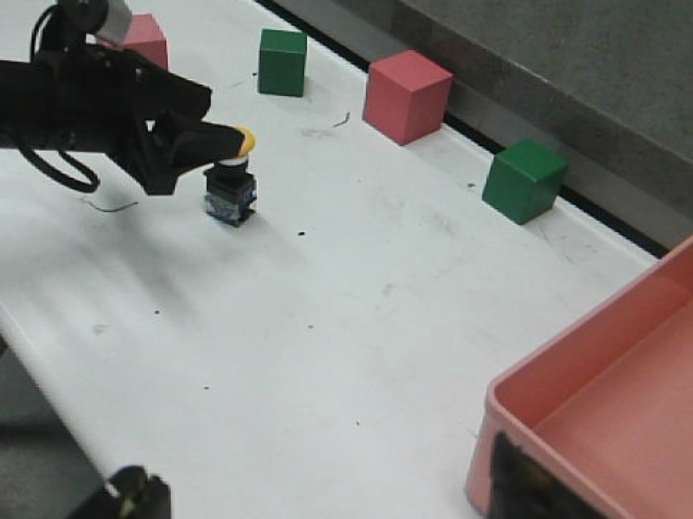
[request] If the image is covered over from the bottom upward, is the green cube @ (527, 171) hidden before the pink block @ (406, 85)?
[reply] yes
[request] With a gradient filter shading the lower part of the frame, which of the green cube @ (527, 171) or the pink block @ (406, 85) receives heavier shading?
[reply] the green cube
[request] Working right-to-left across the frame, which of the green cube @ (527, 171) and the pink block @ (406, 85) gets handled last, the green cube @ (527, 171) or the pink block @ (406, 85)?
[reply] the pink block
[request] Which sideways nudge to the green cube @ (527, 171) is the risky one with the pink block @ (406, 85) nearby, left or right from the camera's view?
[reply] left
